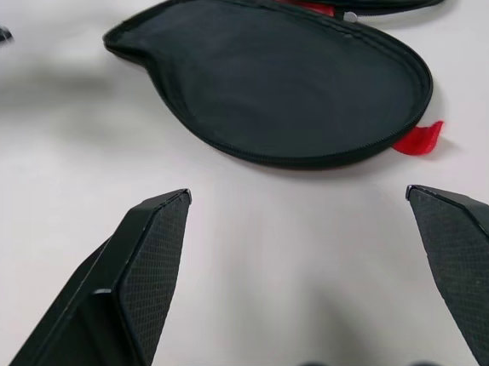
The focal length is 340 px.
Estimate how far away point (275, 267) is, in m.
0.162
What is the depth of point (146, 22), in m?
0.302
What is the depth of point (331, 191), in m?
0.191
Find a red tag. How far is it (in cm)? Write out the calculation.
Position in the image: (418, 139)
Edges: (406, 153), (444, 122)
Size in pixels = sqrt((444 - 406)^2 + (153 - 122)^2) = 49 px
Physical size: about 2.8 cm
Depth = focal length * physical size / size in pixels = 340 * 2.8 / 49 = 19.4 cm
